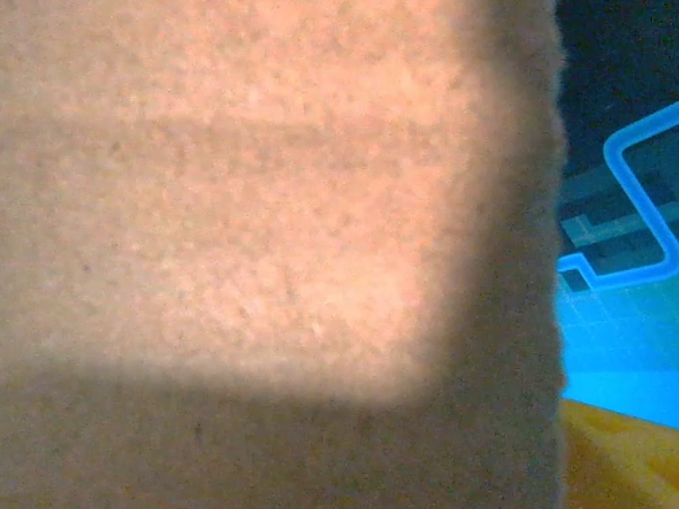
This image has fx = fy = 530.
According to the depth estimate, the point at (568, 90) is 20 in from the camera.
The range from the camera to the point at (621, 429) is 3 in.
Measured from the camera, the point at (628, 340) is 24 in away.
